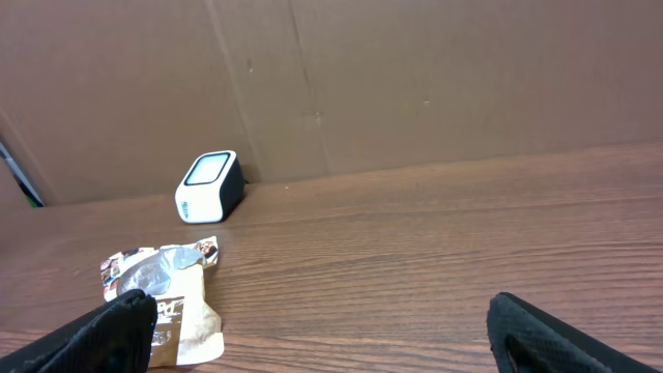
> Should the end effector go left or right so it's aligned with the snack bag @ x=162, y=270? Use a full sentence.
To center on the snack bag, the arm must translate left.
> If the end effector travels 500 mm straight along where it's pointed, does it stop short of the snack bag? Reply YES or NO.
NO
